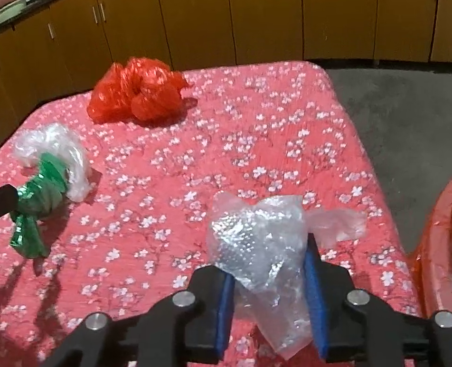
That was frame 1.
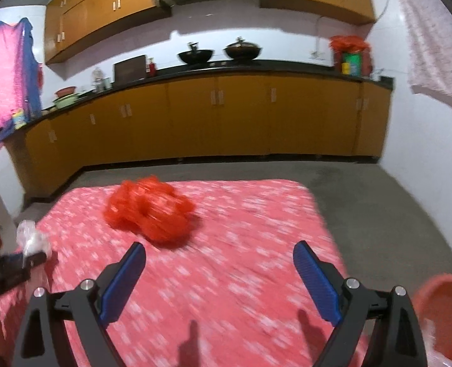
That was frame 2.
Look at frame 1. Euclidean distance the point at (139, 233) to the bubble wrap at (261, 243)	14.1 centimeters
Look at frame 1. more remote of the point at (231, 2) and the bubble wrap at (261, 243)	the point at (231, 2)
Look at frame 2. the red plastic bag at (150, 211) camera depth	22.3 centimeters
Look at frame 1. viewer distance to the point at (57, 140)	28.4 centimeters
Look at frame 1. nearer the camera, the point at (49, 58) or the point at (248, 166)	the point at (248, 166)
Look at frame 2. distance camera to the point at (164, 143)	151.8 centimeters
